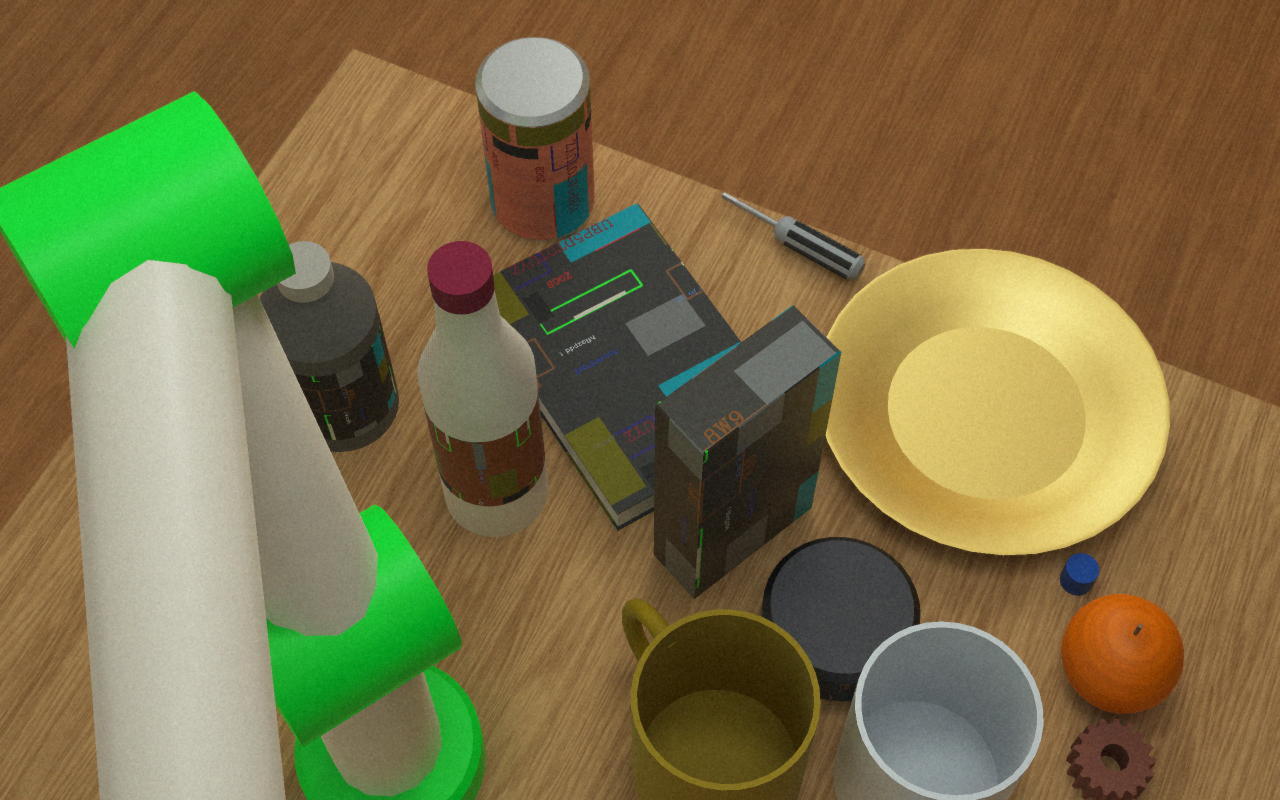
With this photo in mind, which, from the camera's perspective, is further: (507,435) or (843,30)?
(843,30)

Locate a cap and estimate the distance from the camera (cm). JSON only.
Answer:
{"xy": [1079, 574], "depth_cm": 96.4}

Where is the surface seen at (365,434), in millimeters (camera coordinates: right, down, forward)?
(-159, 20, 1013)

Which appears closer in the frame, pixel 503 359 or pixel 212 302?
pixel 212 302

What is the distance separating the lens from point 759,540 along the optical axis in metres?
0.979

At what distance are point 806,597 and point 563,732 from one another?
5.88 inches

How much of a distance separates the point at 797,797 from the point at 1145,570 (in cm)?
24.2

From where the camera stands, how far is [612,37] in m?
1.980

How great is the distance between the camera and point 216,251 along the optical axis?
0.589 meters

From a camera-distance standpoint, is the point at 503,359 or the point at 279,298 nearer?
the point at 503,359

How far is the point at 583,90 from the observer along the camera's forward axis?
100.0cm

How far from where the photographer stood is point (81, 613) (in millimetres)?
972

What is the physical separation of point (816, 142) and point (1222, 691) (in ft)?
3.480

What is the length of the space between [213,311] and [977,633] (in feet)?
1.401

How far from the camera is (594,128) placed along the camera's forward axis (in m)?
1.916

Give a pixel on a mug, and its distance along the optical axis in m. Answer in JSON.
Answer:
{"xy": [718, 706], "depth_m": 0.941}

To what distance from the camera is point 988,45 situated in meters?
1.972

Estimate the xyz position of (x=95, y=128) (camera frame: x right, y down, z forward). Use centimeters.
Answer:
(-59.8, -29.8, 191.8)

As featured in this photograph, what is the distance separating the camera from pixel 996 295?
106.0 centimetres
